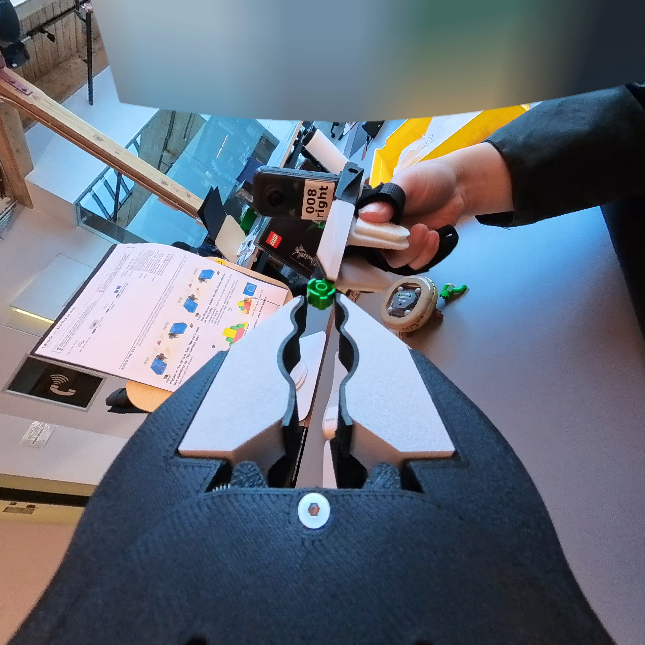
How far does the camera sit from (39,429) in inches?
126.35

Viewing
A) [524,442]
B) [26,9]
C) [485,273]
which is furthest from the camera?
[26,9]

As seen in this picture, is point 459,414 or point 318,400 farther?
point 318,400

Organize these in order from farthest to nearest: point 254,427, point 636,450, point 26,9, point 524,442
point 26,9
point 524,442
point 636,450
point 254,427

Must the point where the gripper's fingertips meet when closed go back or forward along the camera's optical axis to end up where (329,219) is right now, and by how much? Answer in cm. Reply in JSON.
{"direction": "forward", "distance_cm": 2.5}

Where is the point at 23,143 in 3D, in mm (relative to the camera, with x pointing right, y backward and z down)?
(-3206, -2903, -1916)

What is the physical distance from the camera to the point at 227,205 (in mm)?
4841

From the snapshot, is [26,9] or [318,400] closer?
[318,400]

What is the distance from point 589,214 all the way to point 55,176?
5.031 m

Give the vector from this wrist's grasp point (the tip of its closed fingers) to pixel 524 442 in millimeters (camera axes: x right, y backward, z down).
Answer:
(217, -137, 142)

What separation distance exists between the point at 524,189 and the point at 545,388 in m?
0.212

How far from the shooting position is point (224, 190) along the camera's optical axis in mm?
4895

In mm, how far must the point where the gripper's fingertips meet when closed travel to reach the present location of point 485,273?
369

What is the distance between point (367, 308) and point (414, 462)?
55.7cm

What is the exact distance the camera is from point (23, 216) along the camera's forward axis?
3.551 meters

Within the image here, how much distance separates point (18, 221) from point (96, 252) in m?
0.836

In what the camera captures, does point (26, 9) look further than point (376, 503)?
Yes

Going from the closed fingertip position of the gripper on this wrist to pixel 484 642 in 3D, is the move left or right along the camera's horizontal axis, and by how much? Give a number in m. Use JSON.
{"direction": "right", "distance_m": 0.023}

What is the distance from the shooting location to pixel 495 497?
5.6 cm

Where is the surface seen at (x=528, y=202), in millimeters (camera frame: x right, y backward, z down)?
(219, -287, -127)

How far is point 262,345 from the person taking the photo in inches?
3.84

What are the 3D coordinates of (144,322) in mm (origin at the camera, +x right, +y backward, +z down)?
(-342, -521, 0)

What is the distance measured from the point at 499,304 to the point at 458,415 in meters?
0.374

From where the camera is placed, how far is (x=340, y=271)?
203 millimetres

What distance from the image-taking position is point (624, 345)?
263 millimetres

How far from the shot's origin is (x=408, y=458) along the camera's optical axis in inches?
2.48

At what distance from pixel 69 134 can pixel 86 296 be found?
10.437 ft
